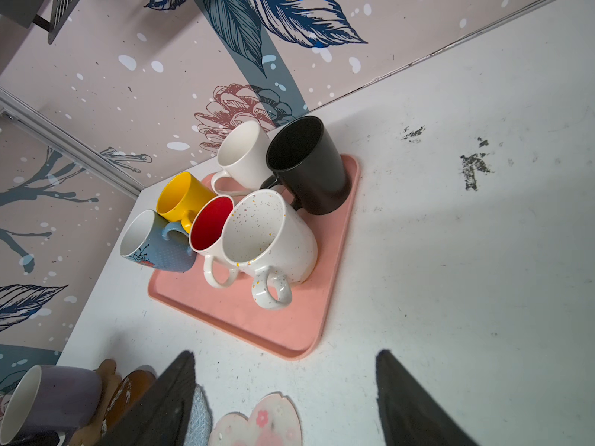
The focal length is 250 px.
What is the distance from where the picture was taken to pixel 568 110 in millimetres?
263

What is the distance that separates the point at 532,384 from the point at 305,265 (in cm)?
19.8

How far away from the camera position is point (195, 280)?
427 millimetres

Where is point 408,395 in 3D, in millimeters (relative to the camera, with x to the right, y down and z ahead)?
(31, 46, 73)

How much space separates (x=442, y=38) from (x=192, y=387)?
0.537 meters

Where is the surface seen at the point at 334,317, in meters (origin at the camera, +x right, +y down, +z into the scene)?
(0.041, 0.097, 0.281)

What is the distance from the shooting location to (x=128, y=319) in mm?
481

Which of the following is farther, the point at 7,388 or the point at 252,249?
the point at 7,388

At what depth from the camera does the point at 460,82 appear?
0.347 metres

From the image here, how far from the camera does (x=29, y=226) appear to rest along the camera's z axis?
1.921 feet

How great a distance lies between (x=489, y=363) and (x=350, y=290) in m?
0.126

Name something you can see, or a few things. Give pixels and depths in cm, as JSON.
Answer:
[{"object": "lavender mug", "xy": [53, 398], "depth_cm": 33.6}, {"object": "blue mug", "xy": [161, 251], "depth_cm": 38.9}, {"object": "desk", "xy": [474, 170], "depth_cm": 28.2}]

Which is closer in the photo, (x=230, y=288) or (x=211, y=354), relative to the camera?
(x=211, y=354)

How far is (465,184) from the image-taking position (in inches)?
10.96

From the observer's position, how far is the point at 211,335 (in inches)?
14.05

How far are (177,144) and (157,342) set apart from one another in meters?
0.465

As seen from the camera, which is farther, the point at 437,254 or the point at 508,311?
the point at 437,254

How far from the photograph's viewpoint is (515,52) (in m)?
0.326
